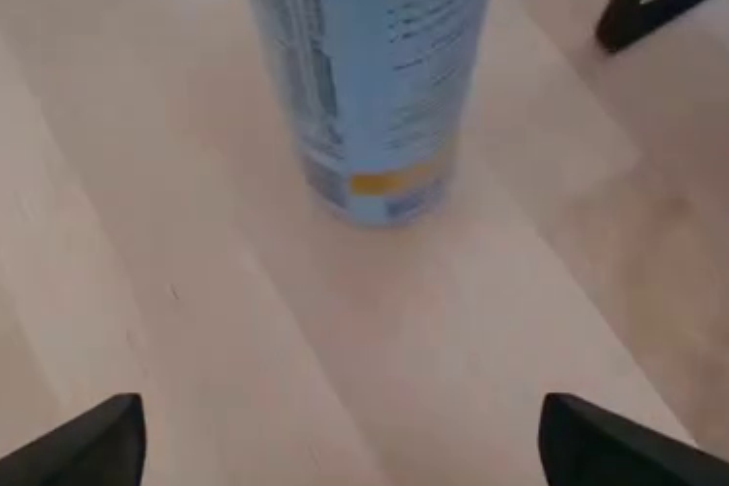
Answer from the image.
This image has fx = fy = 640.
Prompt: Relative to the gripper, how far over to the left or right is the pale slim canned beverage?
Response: 0.6 cm right

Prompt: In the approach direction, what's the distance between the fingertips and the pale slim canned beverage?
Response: 4.4 cm

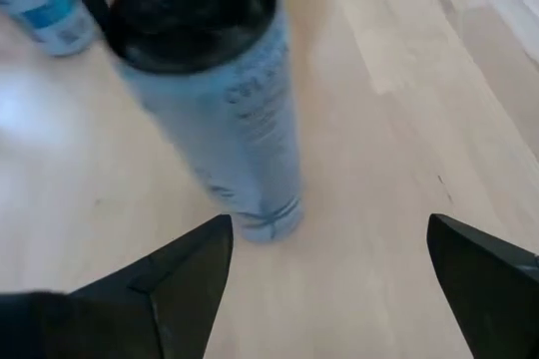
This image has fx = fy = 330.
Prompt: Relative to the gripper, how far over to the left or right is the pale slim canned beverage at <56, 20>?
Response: 22.7 cm left

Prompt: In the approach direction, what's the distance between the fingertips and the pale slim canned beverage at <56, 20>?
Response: 22.1 cm

